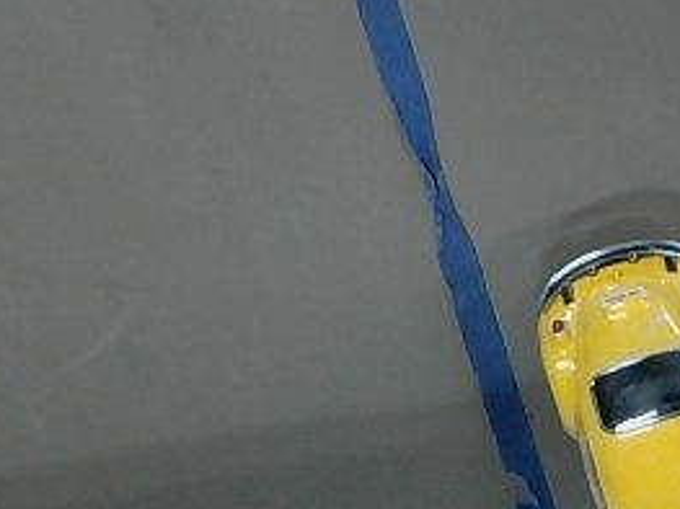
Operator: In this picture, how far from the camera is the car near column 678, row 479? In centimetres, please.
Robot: 27.0
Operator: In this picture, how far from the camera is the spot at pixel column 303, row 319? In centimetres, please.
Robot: 31.8
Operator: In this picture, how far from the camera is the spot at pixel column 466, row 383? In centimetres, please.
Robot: 31.5
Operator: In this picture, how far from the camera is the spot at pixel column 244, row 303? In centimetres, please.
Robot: 31.9
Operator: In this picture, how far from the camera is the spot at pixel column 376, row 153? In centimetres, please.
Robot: 30.2
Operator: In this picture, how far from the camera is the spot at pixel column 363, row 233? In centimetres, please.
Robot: 30.9
